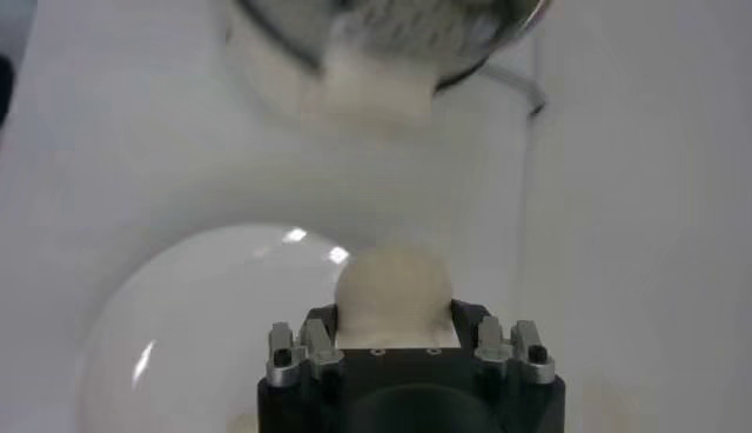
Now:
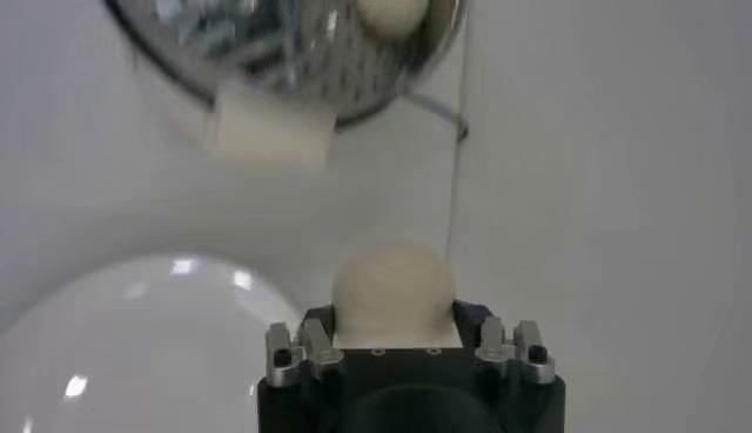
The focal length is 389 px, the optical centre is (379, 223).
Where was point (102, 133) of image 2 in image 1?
[198, 103]
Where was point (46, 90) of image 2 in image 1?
[150, 62]
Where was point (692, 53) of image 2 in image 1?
out of view
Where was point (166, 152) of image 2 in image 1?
[255, 122]
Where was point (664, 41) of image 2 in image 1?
out of view
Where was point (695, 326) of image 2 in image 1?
out of view
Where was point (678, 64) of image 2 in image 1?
out of view
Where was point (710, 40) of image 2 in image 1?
out of view
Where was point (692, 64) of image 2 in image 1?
out of view
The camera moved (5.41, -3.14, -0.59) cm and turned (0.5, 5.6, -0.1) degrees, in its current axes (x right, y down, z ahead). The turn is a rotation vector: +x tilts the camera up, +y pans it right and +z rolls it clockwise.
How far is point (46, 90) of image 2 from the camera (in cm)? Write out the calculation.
Match in image 1: (150, 62)
Lens distortion: small
Without the rotation = (150, 62) rotated by (-0.5, -5.6, 0.1) degrees = (97, 55)
Disparity in x = 97 - 46 = 51 px
Pixels from centre = 97 - 379 = -282 px
Depth = (focal length · move right - pixels from centre · move ahead) / disparity = (389 · 5.41 - (-282) · (-0.59)) / 51 = (2104.49 - 166.38) / 51 = 1938.11 / 51 = 38.0 cm
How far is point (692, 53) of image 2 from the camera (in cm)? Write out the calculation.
Match in image 1: out of view, so can't triangulate
Estimated depth ≈ 76.4 cm
